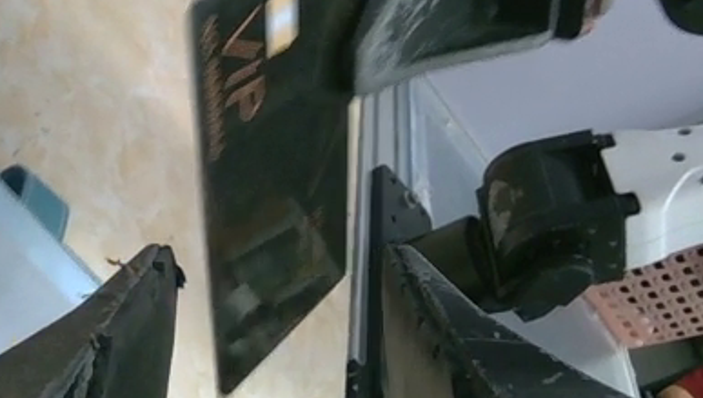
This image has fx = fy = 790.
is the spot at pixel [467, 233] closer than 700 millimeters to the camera yep
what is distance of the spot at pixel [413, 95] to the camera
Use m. Close to 0.730 meters.
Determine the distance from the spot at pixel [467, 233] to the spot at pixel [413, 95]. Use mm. My estimate is 263 millimeters.
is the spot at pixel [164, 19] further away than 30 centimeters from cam yep
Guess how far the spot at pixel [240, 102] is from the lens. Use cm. Looks like 14.1 centimeters.
